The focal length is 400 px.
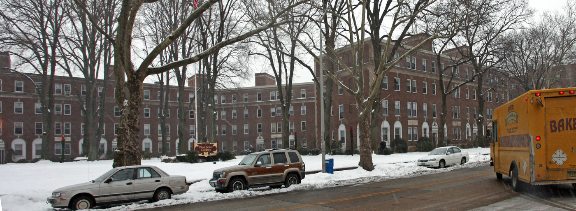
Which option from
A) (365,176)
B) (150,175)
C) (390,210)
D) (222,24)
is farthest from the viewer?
(222,24)

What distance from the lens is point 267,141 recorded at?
234 feet

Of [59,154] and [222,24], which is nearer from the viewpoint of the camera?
[222,24]

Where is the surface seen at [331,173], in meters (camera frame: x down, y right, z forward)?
(3.47, 2.24, 20.66)

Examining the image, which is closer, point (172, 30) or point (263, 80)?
point (172, 30)

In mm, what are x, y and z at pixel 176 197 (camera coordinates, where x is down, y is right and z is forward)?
(3211, -3895, 14133)

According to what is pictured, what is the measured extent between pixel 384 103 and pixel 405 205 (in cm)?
3779

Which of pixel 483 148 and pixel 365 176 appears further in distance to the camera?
pixel 483 148

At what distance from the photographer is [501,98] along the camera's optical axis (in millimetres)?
66250

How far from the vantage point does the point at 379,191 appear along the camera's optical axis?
1415 cm

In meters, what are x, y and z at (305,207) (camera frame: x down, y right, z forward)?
(2.80, 0.47, 11.08)

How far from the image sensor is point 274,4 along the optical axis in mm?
20125

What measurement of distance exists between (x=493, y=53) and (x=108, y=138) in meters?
53.9

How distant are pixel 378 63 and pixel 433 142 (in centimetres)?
2947

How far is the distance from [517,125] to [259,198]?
8326 millimetres

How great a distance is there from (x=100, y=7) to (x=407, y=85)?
116ft

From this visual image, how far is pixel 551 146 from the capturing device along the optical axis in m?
10.8

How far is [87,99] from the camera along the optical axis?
36438 mm

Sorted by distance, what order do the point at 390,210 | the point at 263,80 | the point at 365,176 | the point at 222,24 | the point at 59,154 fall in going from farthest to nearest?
the point at 263,80 → the point at 59,154 → the point at 222,24 → the point at 365,176 → the point at 390,210

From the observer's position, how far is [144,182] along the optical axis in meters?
13.0

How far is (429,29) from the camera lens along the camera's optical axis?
25.7 meters

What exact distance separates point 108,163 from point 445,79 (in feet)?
144

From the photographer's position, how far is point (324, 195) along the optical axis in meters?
13.6
